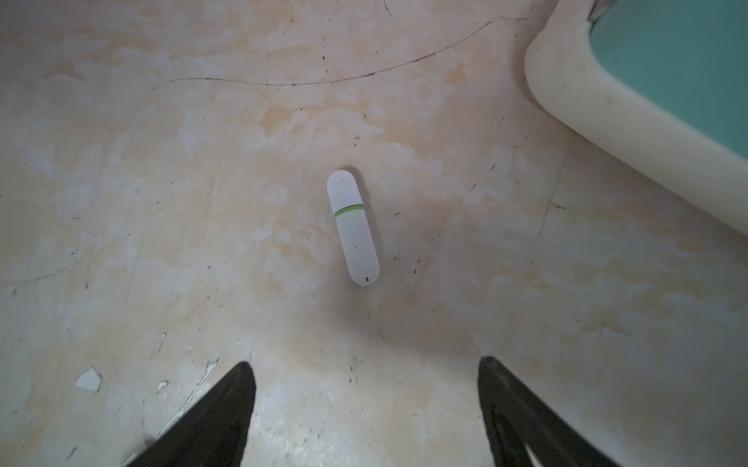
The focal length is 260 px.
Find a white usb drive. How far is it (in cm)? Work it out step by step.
Location: (353, 226)
Opposite edges: (338, 231), (368, 223)
Apparent size = √((368 − 338)² + (231 − 223)²) = 31 px
True size ≈ 1.7 cm
Depth = focal length × true size / apparent size = 260 × 1.7 / 31 = 14.3 cm
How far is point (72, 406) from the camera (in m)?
0.139
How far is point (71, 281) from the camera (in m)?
0.148
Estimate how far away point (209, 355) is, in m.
0.141
